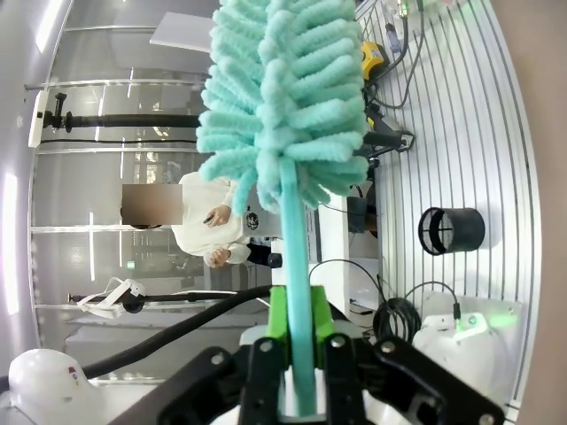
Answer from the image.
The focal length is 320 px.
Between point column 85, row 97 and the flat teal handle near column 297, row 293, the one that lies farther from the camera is point column 85, row 97.
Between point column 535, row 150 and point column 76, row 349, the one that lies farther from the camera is point column 76, row 349.
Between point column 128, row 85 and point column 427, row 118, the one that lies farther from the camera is point column 128, row 85.
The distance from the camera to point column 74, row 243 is 212 centimeters.
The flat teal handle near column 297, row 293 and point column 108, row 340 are 268 centimeters apart.
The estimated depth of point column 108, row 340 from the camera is 219 centimeters.
